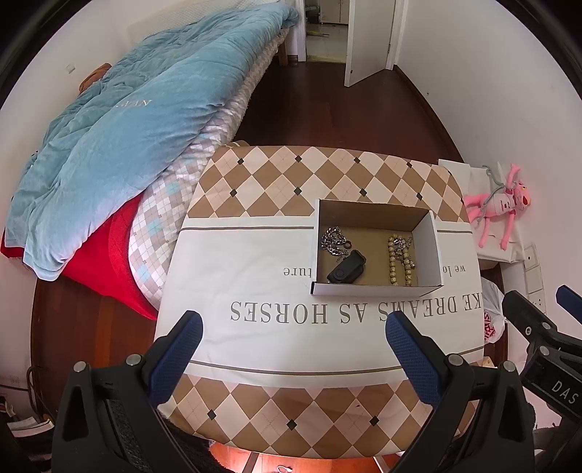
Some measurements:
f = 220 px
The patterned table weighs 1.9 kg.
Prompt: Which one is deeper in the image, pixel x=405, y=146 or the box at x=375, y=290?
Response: Pixel x=405, y=146

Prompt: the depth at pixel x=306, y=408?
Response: 25.4cm

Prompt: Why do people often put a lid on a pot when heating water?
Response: A lid keeps the heat in, so the water boils sooner.

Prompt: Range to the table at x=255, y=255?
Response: 35.1cm

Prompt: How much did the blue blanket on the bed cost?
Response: The photo doesn't show what the blue blanket cost, so I can't tell.

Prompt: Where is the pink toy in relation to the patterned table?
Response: Next to it, on the right side

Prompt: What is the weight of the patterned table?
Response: The patterned table weighs 1.9 kg.

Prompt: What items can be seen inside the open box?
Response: A silvery chain, a black object and a beaded string

